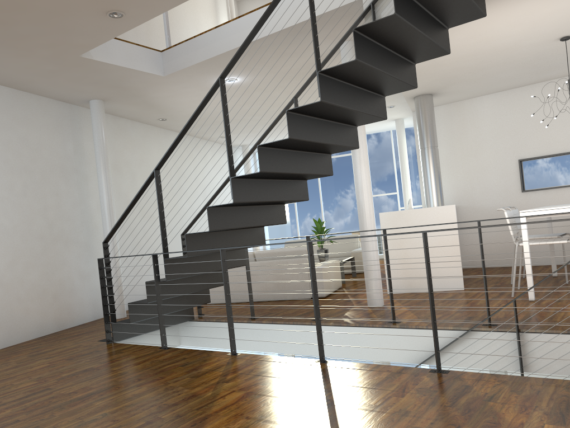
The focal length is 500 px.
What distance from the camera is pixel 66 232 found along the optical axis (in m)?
5.23

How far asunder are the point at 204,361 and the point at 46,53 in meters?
2.79

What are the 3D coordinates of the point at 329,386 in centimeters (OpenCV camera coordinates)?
(22, 85, 241)

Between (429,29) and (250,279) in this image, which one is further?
(250,279)

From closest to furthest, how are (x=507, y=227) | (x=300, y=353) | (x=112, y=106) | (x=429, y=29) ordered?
(x=429, y=29) < (x=300, y=353) < (x=112, y=106) < (x=507, y=227)

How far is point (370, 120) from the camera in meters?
3.54

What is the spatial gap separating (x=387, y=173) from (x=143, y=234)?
4959 mm

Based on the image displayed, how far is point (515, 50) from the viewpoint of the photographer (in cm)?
463

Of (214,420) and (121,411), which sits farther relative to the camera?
(121,411)

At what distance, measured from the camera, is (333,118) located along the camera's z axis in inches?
132

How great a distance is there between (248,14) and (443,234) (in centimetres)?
275

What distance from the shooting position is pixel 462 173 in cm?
656

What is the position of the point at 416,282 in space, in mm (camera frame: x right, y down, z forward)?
(1329, 698, 5007)

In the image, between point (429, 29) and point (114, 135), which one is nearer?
point (429, 29)

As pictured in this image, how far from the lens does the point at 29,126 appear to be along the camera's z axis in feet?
16.2

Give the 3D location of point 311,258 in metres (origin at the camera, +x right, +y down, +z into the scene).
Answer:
(0.15, 0.26, 2.87)

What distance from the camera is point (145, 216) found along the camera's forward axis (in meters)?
6.56

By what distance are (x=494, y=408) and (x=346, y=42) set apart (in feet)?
11.3

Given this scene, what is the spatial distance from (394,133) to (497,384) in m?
7.66

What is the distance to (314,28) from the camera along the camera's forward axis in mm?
2869

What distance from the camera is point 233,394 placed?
2.45m

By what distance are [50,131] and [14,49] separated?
1.38m

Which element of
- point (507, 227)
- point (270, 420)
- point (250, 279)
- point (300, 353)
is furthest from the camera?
point (507, 227)
